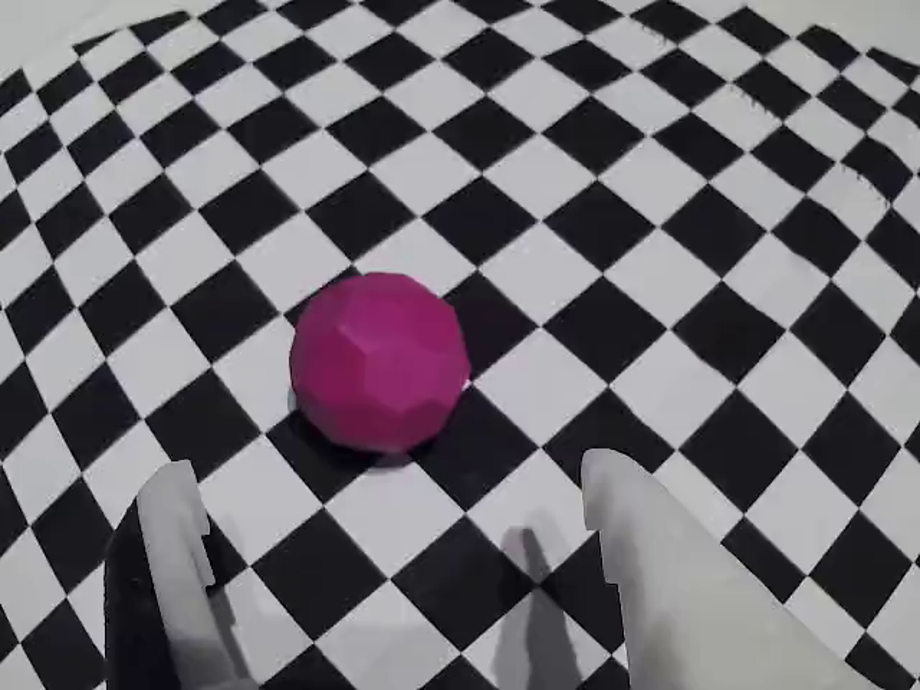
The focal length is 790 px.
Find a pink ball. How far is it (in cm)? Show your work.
Location: (378, 352)
Endpoints: (291, 362), (469, 362)
Size in the image = 469 - 291 = 178 px
Physical size ~ 3.2 cm
Depth = focal length * physical size / size in the image = 790 * 3.2 / 178 = 14.2 cm
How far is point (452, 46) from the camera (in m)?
0.212
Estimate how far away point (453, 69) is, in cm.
20.7
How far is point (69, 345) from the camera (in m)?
0.160
